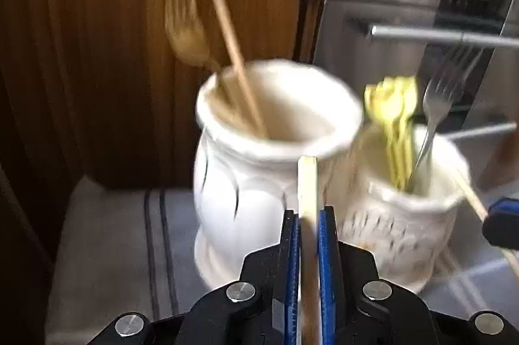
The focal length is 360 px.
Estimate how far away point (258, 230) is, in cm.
17.6
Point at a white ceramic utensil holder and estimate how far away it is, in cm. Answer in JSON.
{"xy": [243, 175], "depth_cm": 16.6}
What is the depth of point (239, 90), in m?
0.201
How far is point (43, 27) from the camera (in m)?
0.312
